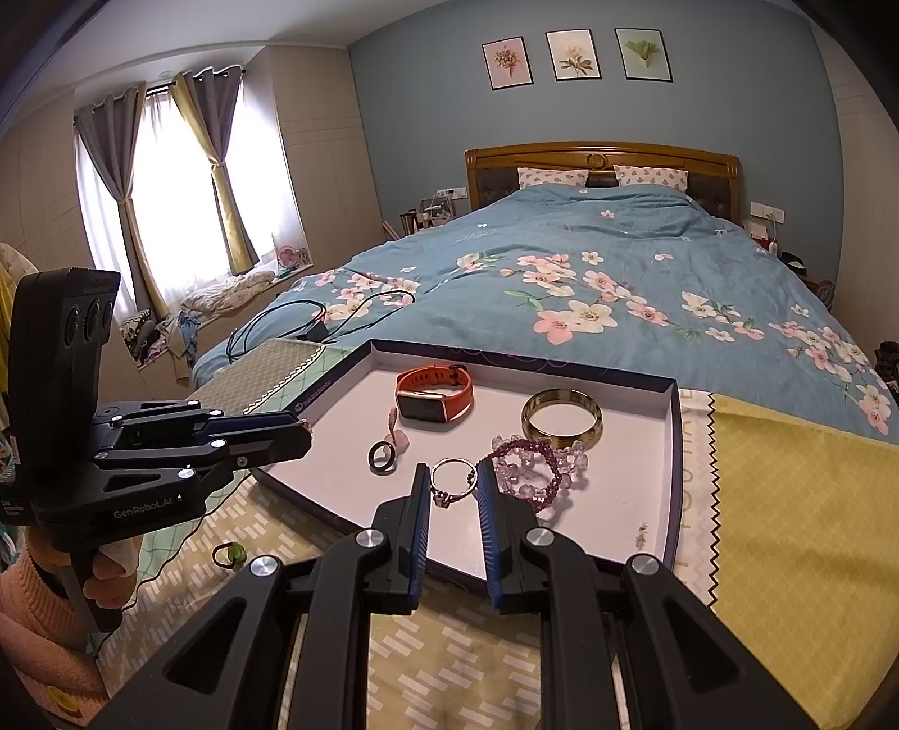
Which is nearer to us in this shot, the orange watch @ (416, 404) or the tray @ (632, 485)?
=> The tray is closest.
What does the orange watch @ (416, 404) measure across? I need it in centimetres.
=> Around 6.1 centimetres, I'd say.
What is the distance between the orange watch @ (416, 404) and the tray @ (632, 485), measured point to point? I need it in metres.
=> Somewhere around 0.170 metres.
